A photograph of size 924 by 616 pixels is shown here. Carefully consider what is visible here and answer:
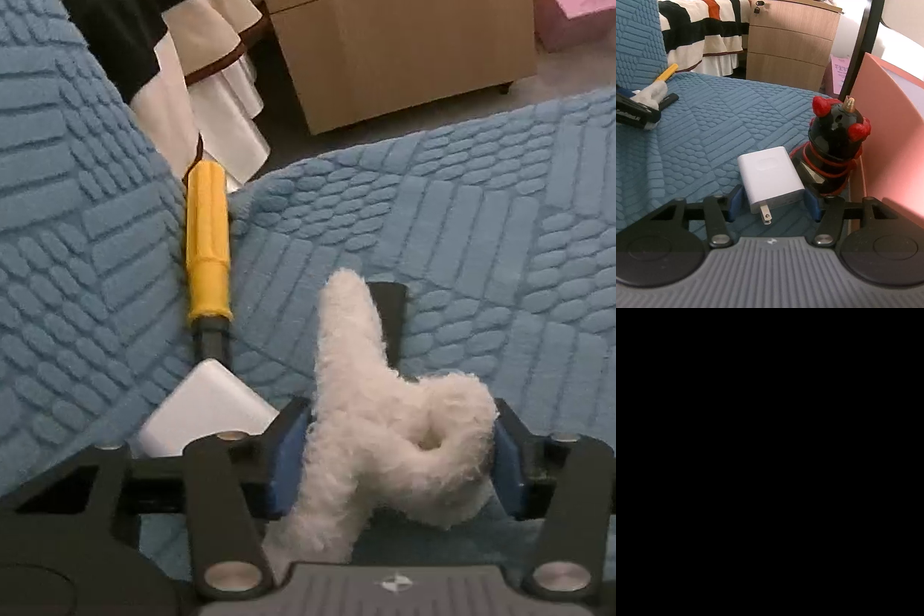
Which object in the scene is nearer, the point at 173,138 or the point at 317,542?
the point at 317,542

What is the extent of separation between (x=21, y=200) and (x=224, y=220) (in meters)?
0.115

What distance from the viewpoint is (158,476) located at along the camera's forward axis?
0.095 metres

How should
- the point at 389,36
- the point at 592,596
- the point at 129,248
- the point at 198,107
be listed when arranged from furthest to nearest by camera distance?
1. the point at 389,36
2. the point at 198,107
3. the point at 129,248
4. the point at 592,596

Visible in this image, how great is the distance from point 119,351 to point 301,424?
9.7cm

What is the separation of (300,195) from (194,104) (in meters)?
0.314

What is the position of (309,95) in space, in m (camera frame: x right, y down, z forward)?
(-0.006, -0.342, 0.856)

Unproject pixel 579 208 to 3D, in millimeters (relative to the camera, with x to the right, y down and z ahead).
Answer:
(117, -43, 218)

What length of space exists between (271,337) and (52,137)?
0.120m

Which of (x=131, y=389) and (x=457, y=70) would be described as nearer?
(x=131, y=389)

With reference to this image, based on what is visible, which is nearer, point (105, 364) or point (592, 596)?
point (592, 596)

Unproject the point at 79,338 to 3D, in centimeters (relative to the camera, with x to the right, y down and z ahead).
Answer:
(-7.9, 1.1, 17.9)

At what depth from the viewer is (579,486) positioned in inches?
3.08

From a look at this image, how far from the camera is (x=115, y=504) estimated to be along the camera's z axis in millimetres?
79

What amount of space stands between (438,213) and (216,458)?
0.178 m

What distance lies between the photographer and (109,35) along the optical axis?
1.040ft

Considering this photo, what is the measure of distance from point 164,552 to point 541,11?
3.616ft

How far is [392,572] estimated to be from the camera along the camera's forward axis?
0.063 meters

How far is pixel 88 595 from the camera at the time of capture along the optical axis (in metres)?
0.057

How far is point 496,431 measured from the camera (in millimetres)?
125

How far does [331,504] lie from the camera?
4.98 inches

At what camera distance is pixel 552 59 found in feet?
3.038

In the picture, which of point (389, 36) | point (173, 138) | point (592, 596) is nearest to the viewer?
point (592, 596)
